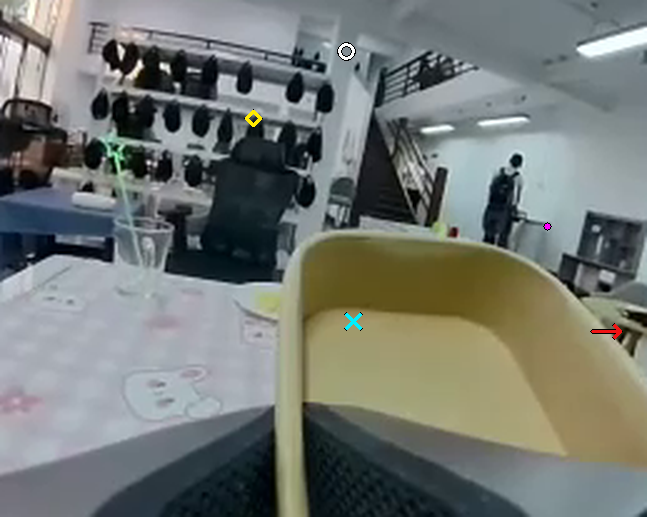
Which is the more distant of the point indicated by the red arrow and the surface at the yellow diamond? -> The surface at the yellow diamond.
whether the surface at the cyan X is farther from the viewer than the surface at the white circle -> Nope.
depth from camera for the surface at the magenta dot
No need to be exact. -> 5.1 m.
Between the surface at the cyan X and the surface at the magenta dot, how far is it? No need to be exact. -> 5.9 m.
